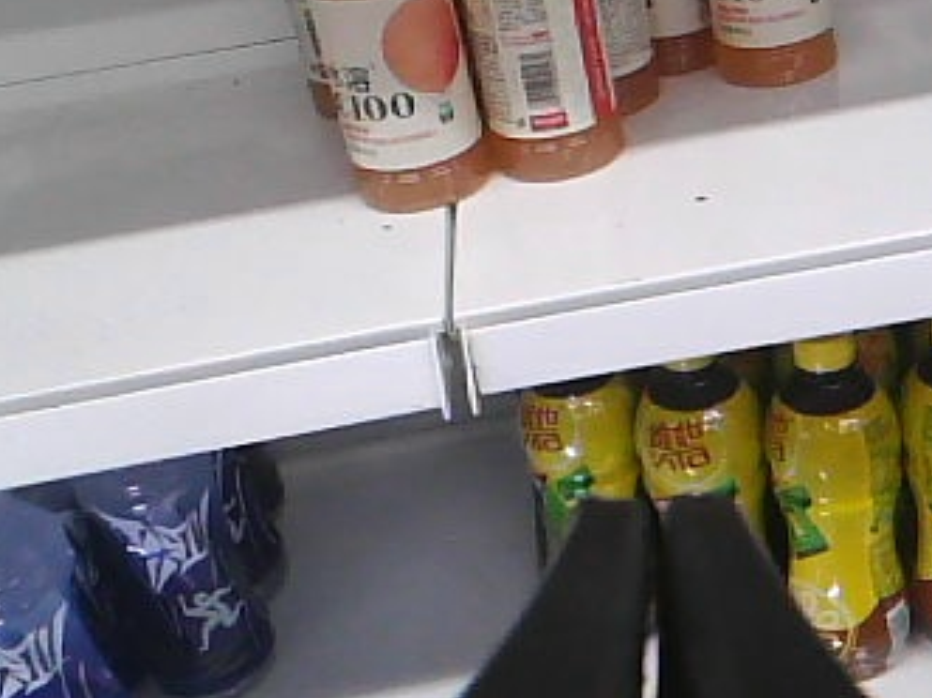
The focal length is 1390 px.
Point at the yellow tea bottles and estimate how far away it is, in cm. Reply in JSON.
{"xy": [885, 479], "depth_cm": 69.8}
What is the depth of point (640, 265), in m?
0.57
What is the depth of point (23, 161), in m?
0.76
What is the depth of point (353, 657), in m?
0.82
